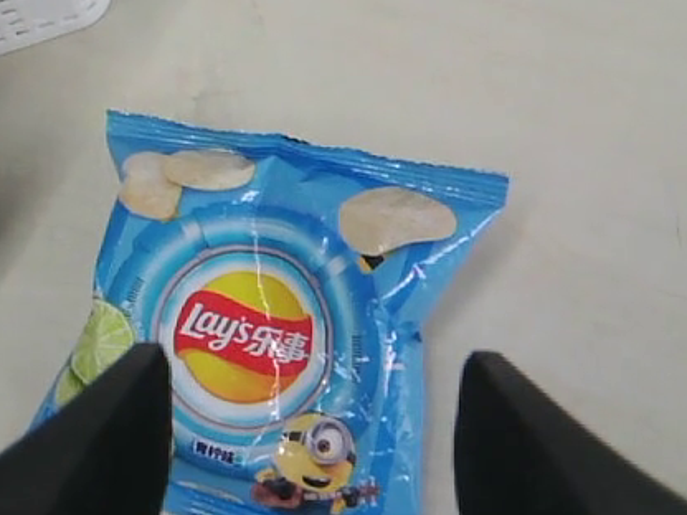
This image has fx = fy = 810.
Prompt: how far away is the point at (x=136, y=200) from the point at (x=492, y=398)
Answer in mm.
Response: Approximately 167 mm.

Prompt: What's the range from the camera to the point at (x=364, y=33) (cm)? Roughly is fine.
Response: Approximately 31 cm.

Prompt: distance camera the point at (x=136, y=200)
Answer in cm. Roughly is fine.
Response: Approximately 25 cm.

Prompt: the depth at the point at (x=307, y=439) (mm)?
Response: Approximately 238 mm.

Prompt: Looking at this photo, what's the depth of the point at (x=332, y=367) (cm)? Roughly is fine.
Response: Approximately 24 cm.

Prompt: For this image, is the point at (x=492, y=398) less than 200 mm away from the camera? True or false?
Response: True.

